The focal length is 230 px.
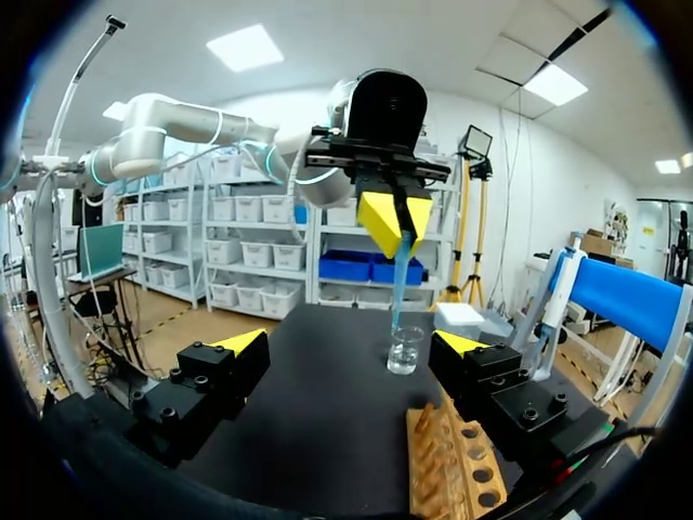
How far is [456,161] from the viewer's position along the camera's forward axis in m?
1.665

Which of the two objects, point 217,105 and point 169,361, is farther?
point 217,105

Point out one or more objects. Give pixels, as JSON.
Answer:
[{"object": "blue pipette", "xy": [400, 284]}]

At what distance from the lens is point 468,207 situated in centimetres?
215.0

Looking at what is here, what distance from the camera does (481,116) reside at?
200.7cm

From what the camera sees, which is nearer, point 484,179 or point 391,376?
point 391,376

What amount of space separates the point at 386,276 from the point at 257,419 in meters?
1.594

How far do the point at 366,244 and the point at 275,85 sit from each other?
2216mm

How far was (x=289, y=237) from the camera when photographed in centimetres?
236.6

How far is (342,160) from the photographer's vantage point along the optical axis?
0.186m

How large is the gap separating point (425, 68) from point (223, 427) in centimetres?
270.3

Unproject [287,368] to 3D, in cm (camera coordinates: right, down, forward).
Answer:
(-12.3, 22.2, 38.9)

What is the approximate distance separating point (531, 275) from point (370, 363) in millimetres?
2598

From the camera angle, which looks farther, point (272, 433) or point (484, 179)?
point (484, 179)

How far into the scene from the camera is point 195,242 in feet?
7.944

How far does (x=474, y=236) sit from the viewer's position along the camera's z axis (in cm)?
218.8

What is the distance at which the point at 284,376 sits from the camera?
14.39 inches

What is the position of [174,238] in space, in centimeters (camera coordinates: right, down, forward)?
(-250.1, -21.0, 253.3)
